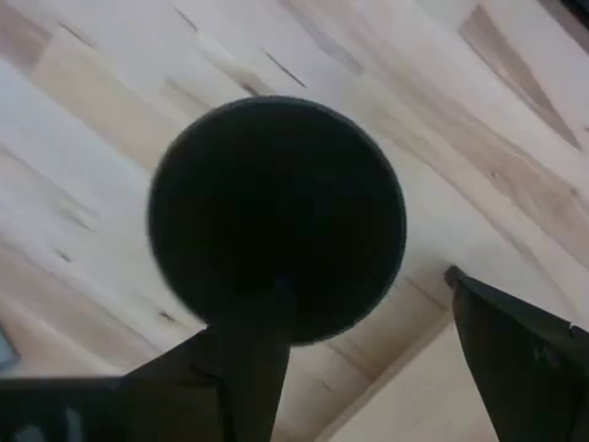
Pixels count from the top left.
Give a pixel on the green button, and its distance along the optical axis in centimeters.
I don't see any green button in this image.

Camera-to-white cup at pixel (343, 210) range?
I can't spot any white cup.

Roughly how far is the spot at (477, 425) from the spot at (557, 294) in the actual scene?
Around 10.0 cm

